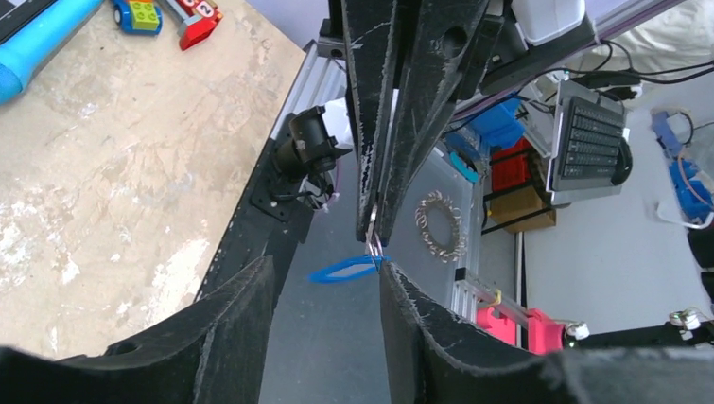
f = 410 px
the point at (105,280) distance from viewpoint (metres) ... 0.461
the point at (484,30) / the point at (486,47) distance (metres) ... 0.009
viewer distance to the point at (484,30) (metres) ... 0.157
